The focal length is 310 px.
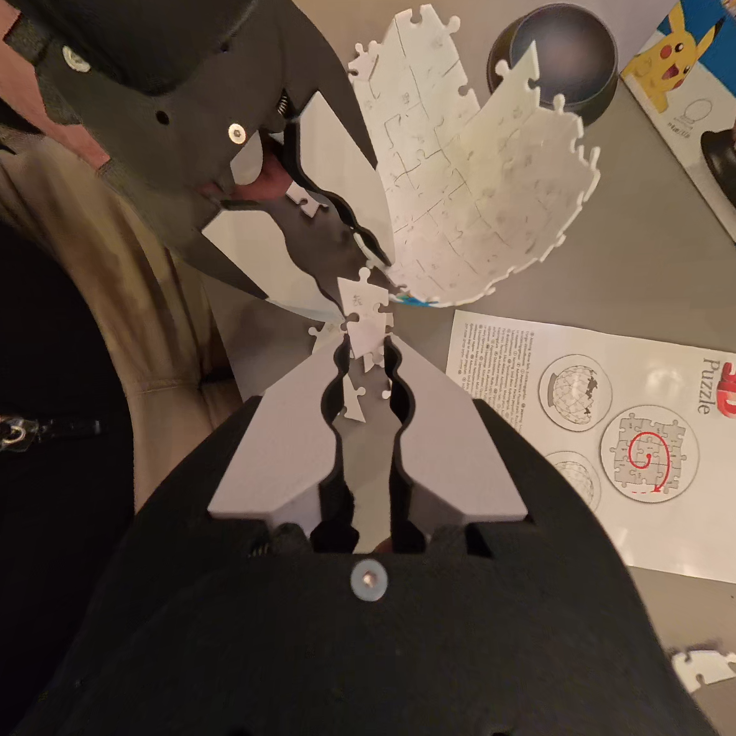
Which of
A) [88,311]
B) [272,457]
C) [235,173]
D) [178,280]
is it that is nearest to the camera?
[272,457]

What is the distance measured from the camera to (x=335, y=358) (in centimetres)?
11.6

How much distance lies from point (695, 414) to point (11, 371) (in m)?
0.39

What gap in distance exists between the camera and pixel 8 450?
0.13m

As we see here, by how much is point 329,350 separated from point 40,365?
0.517 feet

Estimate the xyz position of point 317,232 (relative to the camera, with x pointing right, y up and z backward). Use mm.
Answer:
(-35, 94, -214)

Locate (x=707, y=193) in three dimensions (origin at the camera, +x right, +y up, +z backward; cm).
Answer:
(23.3, 12.0, -21.2)

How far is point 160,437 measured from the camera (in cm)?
20.9

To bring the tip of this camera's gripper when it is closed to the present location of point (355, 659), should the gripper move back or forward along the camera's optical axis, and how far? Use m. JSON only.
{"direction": "back", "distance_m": 0.111}

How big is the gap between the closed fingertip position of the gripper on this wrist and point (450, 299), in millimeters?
49

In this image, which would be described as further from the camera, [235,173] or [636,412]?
[636,412]

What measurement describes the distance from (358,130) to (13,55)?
4.65 inches

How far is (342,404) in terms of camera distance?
0.11m

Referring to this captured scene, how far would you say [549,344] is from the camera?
21.0cm

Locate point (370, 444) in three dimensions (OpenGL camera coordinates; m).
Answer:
(0.001, -0.051, -0.206)

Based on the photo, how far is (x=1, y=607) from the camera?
12.9cm

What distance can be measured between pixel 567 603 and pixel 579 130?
0.18 metres

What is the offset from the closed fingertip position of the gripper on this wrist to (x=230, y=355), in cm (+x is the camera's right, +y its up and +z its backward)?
(-9.4, -0.6, -5.7)

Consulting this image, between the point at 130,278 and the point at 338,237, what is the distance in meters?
0.15

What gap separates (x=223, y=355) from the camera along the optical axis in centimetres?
28.7

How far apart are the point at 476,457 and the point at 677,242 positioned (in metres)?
0.26

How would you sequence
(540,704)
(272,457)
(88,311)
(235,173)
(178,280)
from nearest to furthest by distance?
(540,704), (272,457), (235,173), (88,311), (178,280)

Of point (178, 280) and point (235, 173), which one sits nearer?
point (235, 173)

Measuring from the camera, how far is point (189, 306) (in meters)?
0.26

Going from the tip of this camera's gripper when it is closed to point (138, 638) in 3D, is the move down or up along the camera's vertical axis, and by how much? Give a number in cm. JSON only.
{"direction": "down", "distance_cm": 5.2}

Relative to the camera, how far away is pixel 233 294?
0.21 m

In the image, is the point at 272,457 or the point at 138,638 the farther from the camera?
the point at 272,457
